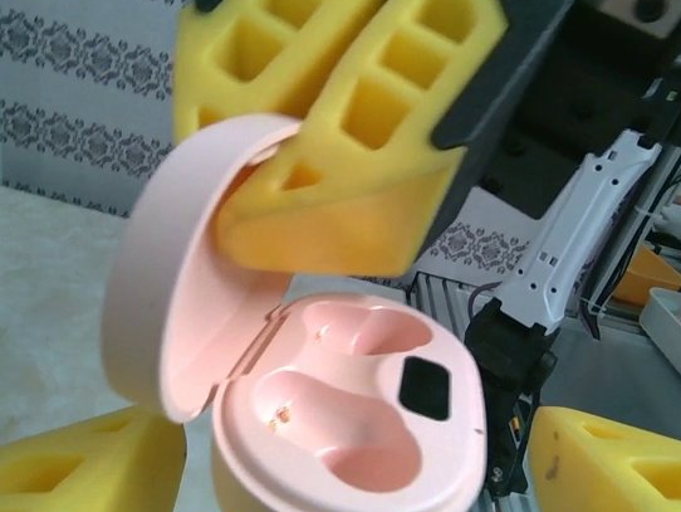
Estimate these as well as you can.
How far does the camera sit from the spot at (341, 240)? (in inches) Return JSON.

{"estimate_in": 3.3}

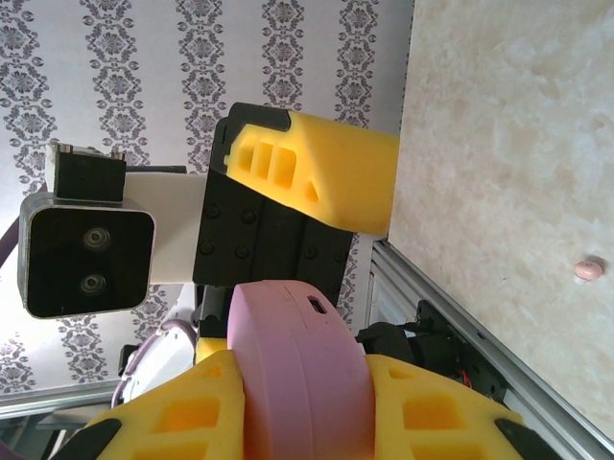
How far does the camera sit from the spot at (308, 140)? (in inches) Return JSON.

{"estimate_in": 4.0}

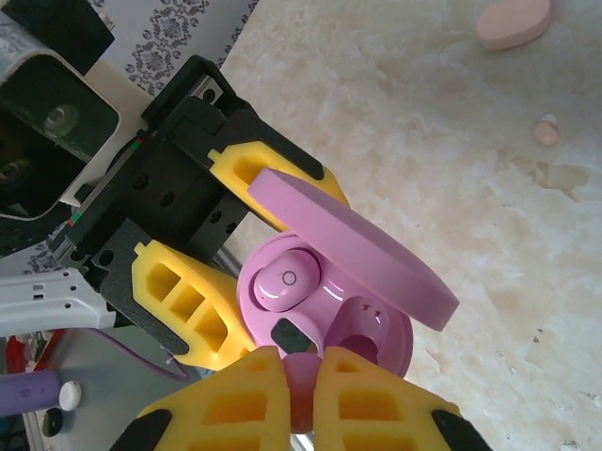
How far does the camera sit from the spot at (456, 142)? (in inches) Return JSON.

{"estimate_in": 14.6}

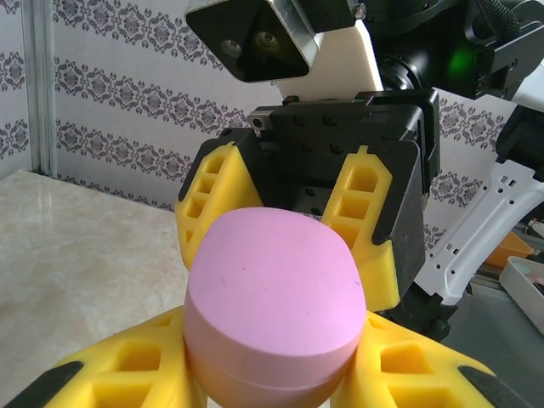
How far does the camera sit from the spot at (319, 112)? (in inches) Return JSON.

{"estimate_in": 6.1}

